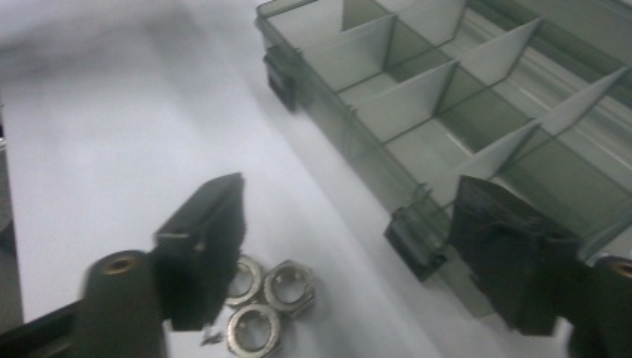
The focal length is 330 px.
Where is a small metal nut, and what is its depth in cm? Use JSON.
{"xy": [291, 305], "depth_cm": 13.5}
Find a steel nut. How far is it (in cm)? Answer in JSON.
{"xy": [255, 313], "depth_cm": 13.2}
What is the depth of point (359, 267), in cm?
14.9
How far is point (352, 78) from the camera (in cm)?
20.4
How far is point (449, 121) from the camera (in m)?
0.185
